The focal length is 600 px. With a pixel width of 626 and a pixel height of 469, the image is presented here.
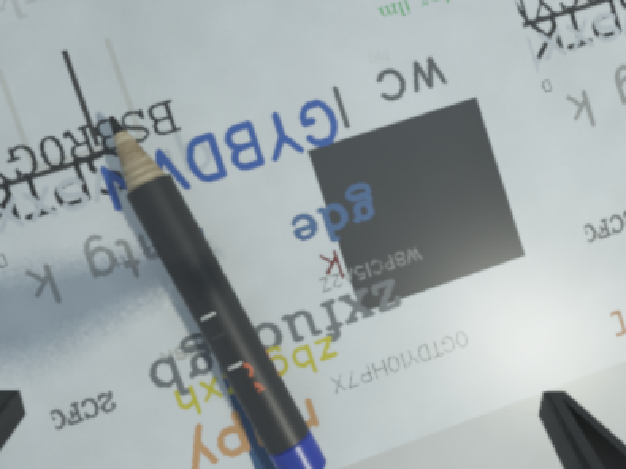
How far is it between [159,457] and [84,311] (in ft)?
0.193

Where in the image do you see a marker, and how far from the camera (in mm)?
[217,312], 200 mm

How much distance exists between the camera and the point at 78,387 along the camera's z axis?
0.696 ft

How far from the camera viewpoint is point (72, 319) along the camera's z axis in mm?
212

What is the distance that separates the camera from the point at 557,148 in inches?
8.98

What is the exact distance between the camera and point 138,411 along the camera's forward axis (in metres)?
0.214

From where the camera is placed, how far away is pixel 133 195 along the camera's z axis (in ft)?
0.654

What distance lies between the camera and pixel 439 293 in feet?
0.734

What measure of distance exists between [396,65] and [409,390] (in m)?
0.121

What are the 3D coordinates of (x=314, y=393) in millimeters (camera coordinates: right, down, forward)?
(1, 59, 219)

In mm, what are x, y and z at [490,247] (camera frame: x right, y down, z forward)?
(68, 5, 226)

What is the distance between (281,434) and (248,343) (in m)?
0.033

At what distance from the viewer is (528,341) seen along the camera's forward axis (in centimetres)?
22.7

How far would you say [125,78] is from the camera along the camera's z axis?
21.5 cm
